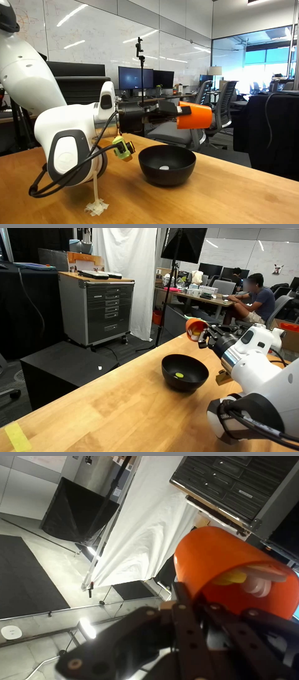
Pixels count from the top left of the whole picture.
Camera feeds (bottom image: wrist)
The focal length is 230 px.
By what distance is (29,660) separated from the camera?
8.826 feet

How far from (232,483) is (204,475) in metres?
0.20

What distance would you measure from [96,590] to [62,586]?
66.2 cm

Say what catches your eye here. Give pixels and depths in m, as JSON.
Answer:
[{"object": "cup", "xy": [212, 551], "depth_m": 0.157}]

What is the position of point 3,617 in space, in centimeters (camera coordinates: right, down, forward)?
(-191.1, 64.8, 292.4)

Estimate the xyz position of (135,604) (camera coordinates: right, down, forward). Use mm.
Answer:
(-293, 757, 4792)

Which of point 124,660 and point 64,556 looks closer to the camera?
point 124,660

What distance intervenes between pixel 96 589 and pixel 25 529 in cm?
203.3

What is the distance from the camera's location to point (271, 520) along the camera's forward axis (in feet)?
4.78

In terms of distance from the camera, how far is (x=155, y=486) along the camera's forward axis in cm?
191.9

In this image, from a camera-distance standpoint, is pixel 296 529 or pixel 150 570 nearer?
pixel 296 529

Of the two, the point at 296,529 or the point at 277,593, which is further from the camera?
the point at 296,529

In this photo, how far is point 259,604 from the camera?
0.18m

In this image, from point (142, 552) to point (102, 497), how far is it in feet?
3.56

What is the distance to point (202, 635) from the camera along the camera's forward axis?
0.10 meters

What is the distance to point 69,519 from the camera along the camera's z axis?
132.4cm

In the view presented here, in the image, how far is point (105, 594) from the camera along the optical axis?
4.45 metres

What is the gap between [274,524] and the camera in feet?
5.07
